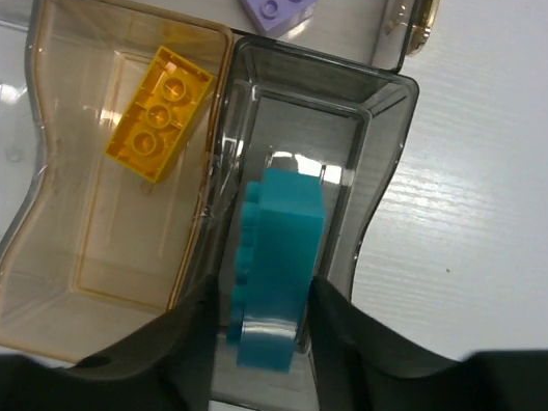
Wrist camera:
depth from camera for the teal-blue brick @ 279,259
13.2cm, roughly.
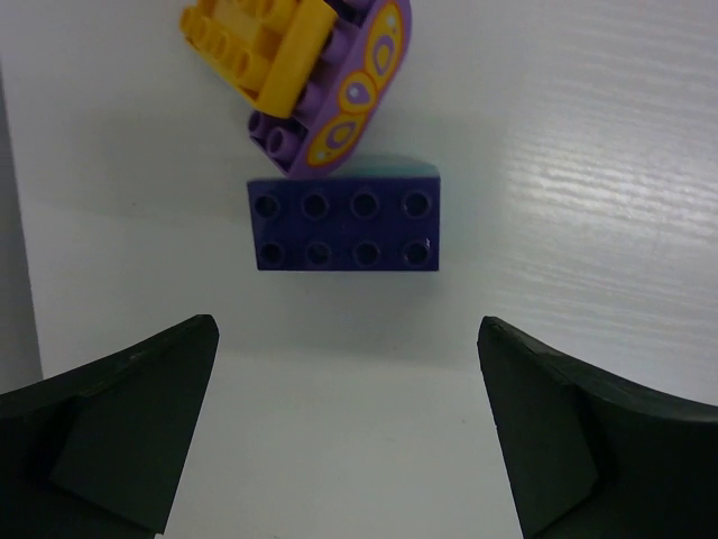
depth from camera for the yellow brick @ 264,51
11.9cm, roughly.
